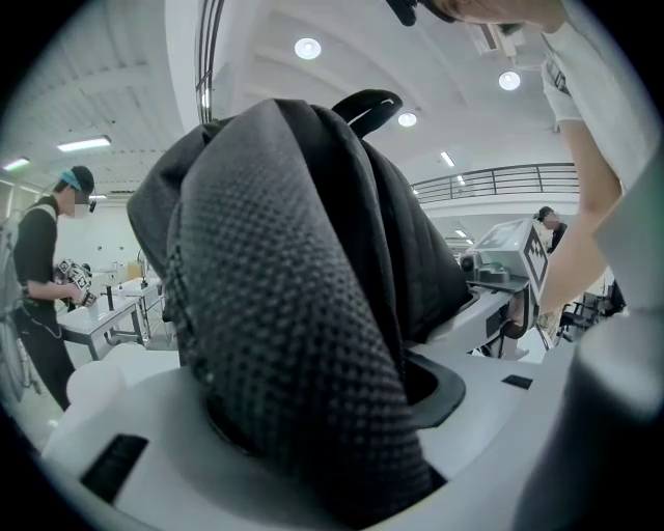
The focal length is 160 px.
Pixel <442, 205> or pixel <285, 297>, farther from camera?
Pixel <442, 205> is the more distant one.
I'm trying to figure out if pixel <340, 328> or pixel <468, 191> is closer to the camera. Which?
The closer one is pixel <340, 328>.
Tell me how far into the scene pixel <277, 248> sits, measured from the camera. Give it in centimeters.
Depth: 8.1 centimetres.
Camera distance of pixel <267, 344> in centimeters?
Looks like 6.7 centimetres.
